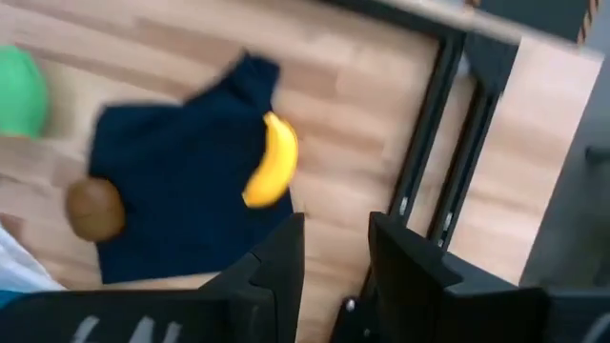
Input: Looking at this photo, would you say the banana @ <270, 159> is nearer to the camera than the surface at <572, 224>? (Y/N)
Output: Y
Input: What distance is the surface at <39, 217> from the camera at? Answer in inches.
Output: 13.7 inches
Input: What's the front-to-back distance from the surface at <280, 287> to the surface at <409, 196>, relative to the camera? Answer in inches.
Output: 11.0 inches
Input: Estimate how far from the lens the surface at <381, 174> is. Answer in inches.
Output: 13.9 inches
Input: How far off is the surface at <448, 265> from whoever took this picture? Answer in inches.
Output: 2.6 inches
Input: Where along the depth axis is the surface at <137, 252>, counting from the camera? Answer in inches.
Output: 13.6 inches
